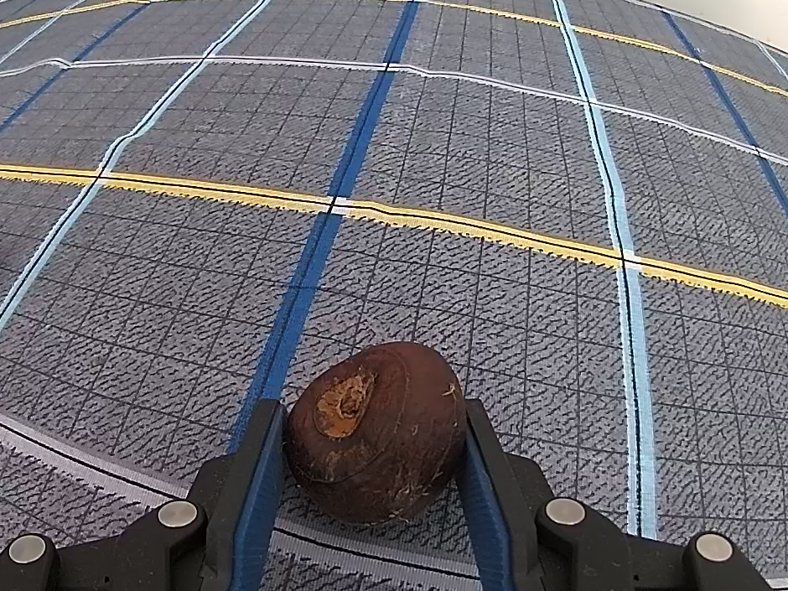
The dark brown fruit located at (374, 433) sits 10 cm from the camera.
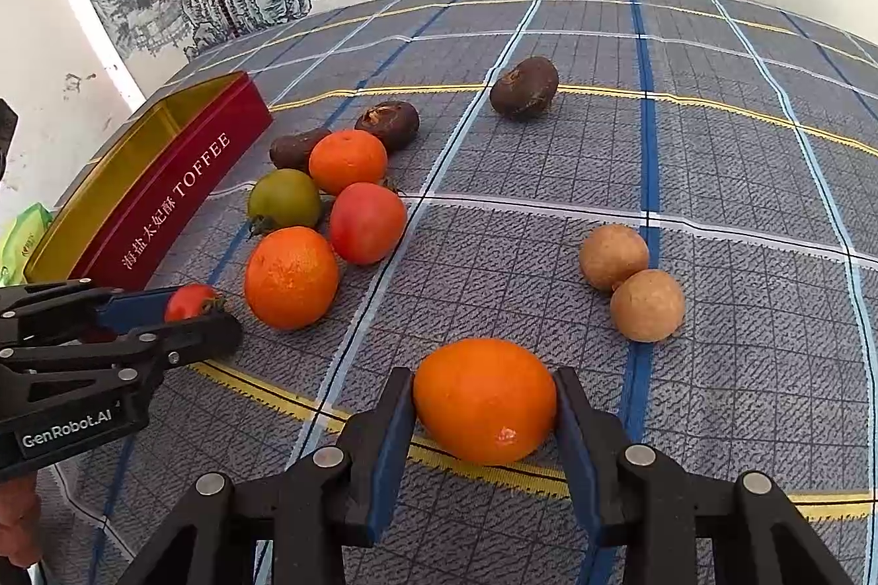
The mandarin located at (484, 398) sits 10 cm from the camera.
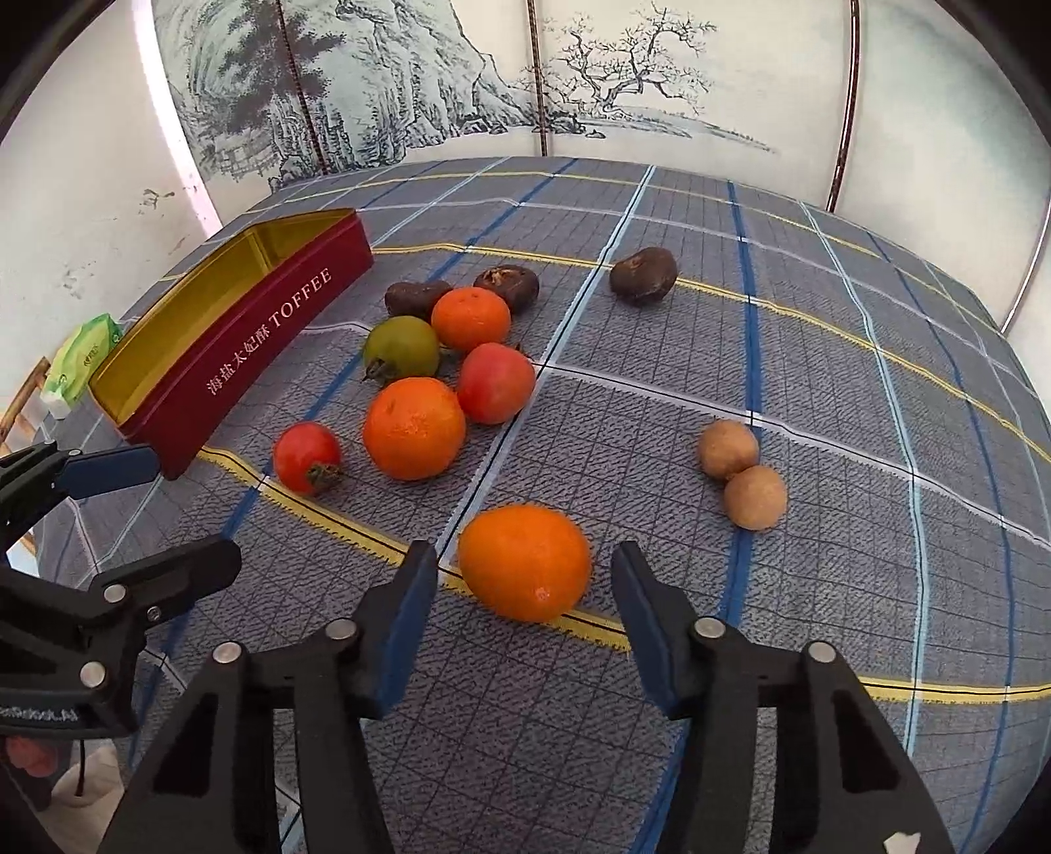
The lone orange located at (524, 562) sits 11 cm from the camera.
